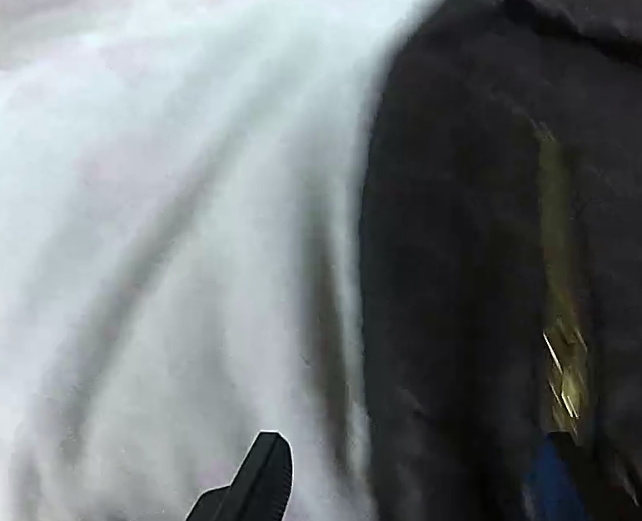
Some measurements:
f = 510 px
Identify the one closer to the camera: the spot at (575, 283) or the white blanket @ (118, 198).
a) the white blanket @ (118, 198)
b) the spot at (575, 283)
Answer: b)
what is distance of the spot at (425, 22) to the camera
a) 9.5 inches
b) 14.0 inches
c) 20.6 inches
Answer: a)
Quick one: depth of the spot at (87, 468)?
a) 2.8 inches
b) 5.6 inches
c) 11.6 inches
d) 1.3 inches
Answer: b)
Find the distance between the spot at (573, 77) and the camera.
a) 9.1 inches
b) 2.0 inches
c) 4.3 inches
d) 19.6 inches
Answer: a)
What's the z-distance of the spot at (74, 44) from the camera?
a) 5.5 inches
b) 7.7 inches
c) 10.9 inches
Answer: c)
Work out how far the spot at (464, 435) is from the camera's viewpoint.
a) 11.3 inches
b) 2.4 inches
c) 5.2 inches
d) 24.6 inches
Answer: c)
